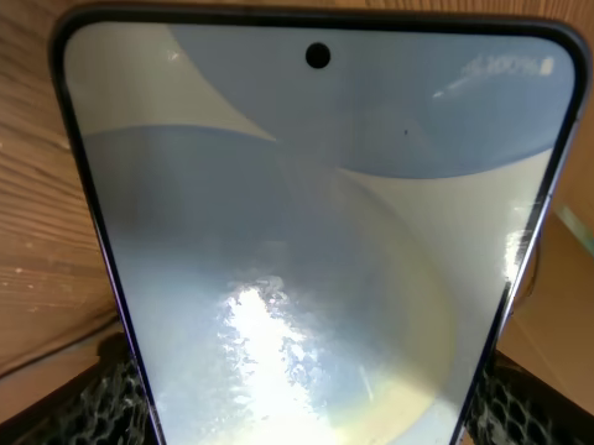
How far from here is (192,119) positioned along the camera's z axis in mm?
62

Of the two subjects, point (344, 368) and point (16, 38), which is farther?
point (16, 38)

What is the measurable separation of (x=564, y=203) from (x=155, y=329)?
946 mm

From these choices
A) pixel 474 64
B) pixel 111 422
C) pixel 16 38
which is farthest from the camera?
pixel 16 38

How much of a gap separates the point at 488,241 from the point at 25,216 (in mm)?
185

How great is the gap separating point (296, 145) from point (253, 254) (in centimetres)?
2.2

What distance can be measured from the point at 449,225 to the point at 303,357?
0.137ft

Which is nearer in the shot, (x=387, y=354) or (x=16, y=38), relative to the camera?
(x=387, y=354)

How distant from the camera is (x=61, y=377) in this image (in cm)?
34.3

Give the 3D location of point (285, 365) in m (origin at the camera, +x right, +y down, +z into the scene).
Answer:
(-0.002, 0.031, 0.087)

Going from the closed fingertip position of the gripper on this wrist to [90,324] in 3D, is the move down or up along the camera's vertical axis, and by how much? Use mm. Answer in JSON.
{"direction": "down", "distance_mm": 38}

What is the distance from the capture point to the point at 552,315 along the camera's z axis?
2.808 ft

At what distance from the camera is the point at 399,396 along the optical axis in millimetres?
89

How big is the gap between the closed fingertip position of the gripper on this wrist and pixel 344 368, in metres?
0.011

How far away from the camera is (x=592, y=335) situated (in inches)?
32.16

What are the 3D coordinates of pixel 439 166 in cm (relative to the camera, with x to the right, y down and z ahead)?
(2.3, -0.9, 6.3)

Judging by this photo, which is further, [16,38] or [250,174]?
[16,38]

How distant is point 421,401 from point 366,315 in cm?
2.7

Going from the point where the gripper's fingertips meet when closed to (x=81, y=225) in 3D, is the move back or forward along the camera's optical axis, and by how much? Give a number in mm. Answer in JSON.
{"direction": "forward", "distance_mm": 102}

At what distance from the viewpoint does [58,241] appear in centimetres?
19.9

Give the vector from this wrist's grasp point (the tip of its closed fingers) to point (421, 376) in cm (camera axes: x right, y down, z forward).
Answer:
(2.3, -0.1, -1.0)

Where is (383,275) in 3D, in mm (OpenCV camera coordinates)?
(16, 10, 74)

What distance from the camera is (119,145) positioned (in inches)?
2.55

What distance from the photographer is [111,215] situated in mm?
71

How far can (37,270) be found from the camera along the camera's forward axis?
0.690ft

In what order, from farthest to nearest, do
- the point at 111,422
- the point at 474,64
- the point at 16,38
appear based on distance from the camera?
the point at 16,38 → the point at 111,422 → the point at 474,64
